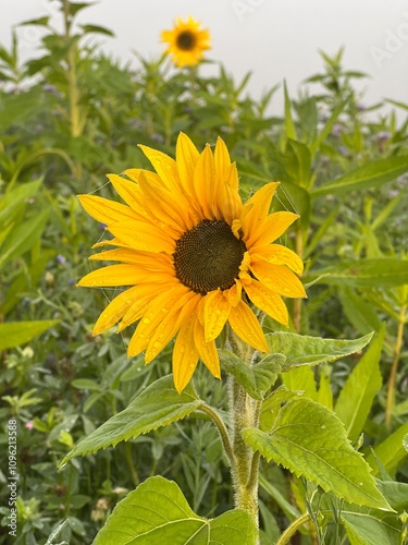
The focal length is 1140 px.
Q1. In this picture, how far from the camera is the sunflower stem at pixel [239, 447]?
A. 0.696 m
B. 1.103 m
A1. A. 0.696 m

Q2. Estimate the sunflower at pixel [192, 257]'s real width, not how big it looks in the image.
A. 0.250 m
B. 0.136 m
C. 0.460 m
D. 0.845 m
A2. B. 0.136 m

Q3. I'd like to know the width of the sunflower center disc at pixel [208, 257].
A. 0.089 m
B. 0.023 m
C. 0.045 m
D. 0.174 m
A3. C. 0.045 m

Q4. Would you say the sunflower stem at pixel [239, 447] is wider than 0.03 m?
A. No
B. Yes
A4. A. No

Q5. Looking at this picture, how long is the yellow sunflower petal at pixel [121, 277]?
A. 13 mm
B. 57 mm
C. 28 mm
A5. B. 57 mm

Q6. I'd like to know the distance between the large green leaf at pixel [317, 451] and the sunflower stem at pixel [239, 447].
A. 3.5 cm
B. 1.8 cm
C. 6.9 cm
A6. C. 6.9 cm

